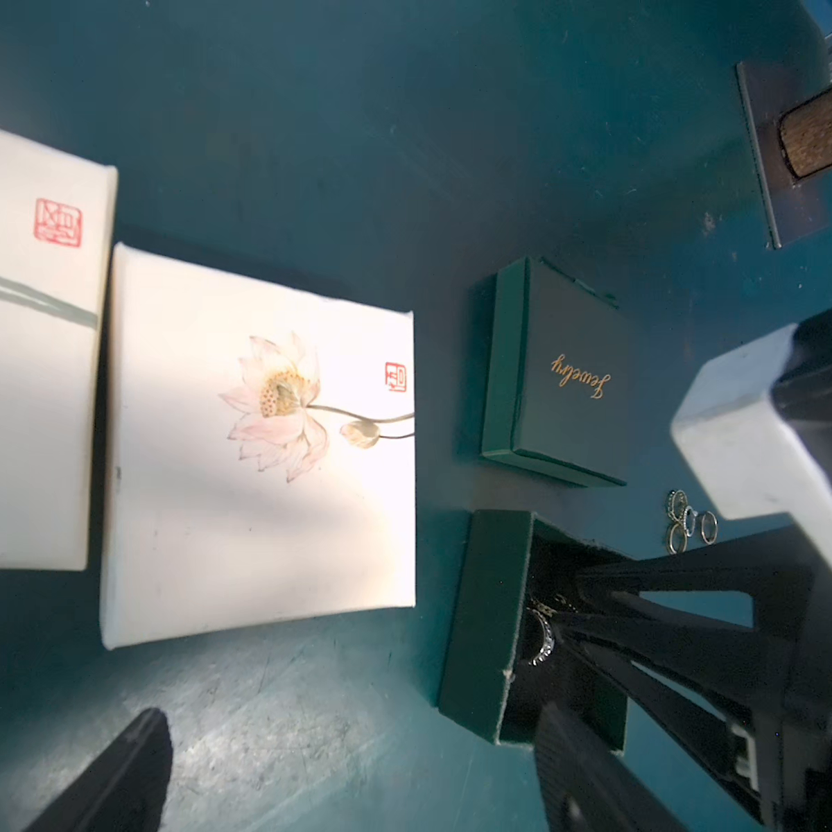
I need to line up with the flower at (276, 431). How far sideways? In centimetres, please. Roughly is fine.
2 cm to the left.
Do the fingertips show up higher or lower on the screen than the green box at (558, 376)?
The fingertips are lower in the shot.
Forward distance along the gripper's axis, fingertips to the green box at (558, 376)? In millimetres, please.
133 mm forward.
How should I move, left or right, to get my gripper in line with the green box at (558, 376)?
Confirmed: right.
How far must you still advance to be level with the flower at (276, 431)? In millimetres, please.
50 mm ahead.
